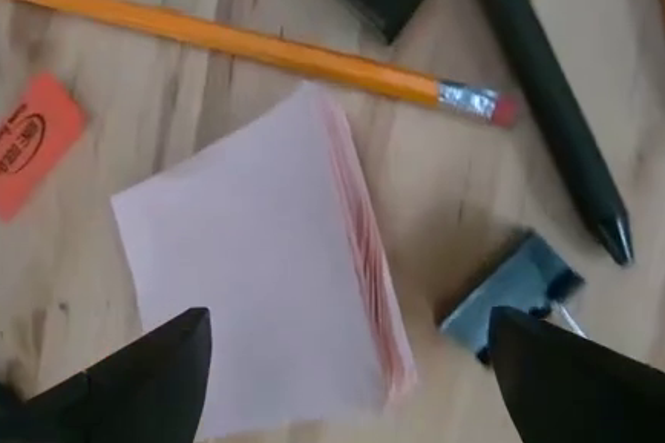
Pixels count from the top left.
**how far left right up down to get on the red eraser @ <42, 129>
In inches, please.**
4 left, 1 up

**Quick check: fingertips to the orange pencil @ <307, 60>, along the approach axis, how far? In inches, please. Digits only.**
2

**how much to move the arm left or right and up or down so it lines up with the orange pencil @ <307, 60>
In inches, please.**
0 left, 2 up

**Which way and how far, horizontally and vertically, to line the fingers up with the pen @ <569, 138>? In inches, please.**
2 right, 1 up

**fingertips to the pen @ <569, 138>, forward component along the tool axis only? In inches, please. Digits only.**
1

